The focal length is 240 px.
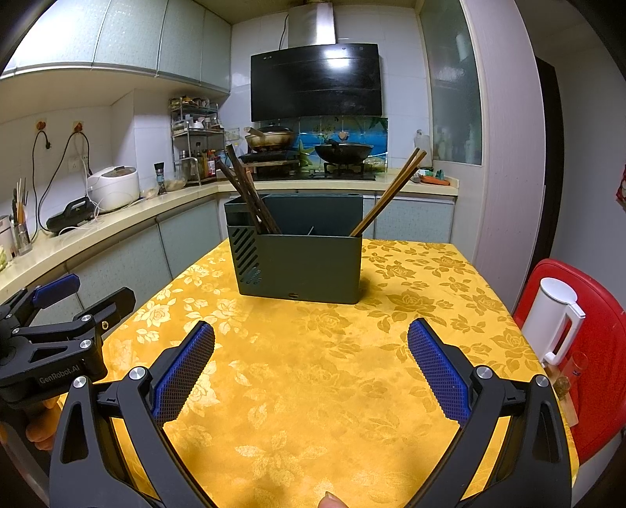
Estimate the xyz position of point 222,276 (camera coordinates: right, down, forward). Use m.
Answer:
(-0.183, 0.042, 0.479)

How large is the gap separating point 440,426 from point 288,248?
0.307 m

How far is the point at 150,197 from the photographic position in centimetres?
104.2

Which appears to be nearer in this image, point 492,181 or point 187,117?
point 492,181

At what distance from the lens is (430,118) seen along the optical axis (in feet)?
4.098

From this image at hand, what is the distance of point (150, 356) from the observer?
261 mm

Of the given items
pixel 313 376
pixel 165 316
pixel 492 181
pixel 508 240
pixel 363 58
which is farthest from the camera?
pixel 363 58

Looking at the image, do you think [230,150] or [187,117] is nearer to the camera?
[230,150]

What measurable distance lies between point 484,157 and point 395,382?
2.675 ft

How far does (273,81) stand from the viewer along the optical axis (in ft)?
4.100

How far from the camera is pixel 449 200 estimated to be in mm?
955

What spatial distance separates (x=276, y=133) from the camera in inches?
46.96

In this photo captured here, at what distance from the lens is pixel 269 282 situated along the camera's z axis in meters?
0.392

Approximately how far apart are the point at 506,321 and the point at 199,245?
3.909ft

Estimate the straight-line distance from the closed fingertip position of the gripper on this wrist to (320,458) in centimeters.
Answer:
14.3

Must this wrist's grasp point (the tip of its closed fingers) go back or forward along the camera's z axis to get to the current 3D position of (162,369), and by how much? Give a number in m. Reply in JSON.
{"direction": "back", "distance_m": 0.064}

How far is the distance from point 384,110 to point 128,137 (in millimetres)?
1569

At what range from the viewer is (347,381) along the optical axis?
241 millimetres

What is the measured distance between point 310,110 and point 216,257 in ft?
3.907

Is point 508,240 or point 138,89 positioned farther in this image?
point 138,89

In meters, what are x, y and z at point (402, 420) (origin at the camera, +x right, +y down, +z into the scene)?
(0.090, 0.161, 0.185)

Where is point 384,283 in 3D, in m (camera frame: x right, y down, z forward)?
(0.137, 0.049, 0.433)

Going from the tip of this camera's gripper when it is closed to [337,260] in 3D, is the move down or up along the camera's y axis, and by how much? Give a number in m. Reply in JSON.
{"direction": "up", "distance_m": 0.031}

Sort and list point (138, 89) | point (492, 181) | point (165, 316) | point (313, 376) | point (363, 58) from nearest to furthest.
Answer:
1. point (313, 376)
2. point (165, 316)
3. point (492, 181)
4. point (138, 89)
5. point (363, 58)

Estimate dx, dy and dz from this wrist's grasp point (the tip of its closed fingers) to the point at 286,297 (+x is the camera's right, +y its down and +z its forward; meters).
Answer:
(-0.041, 0.032, 0.269)

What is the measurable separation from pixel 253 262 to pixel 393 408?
0.292 m

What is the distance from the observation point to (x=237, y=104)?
146.9 centimetres
